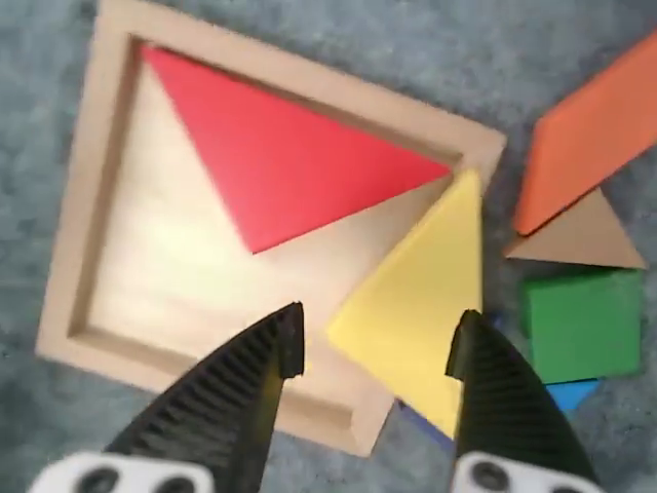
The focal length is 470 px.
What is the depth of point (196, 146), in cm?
14.5
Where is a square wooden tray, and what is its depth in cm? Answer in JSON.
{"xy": [98, 195], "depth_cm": 15.3}
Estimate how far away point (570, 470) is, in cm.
7.6
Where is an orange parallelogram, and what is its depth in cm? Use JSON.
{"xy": [585, 144], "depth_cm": 14.0}
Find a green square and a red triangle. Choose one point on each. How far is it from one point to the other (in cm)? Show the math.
Green square: pixel (580, 324), depth ≈ 15.4 cm
Red triangle: pixel (287, 154), depth ≈ 14.3 cm
Difference across the image ≈ 10.9 cm
Depth difference = 15.4 − 14.3 = 1.1 cm
Distance = √(difference across the image² + depth difference²) = √(10.9² + 1.1²) = 11.0 cm
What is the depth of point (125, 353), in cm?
16.7
